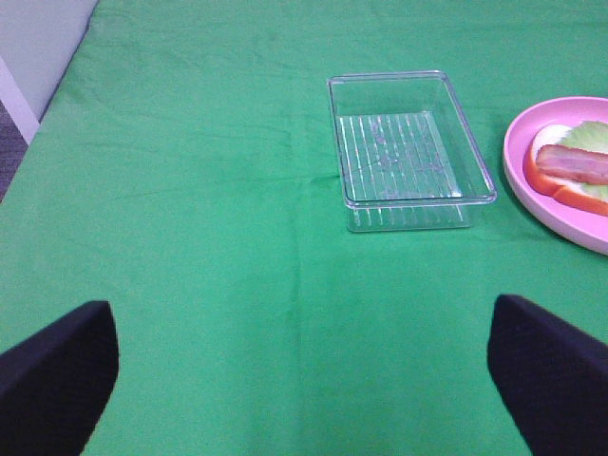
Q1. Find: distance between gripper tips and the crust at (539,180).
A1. 417 millimeters

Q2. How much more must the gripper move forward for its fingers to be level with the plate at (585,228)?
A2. 298 millimeters

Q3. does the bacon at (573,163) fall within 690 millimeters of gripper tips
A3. yep

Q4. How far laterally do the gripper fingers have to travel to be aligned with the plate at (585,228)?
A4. right 267 millimeters

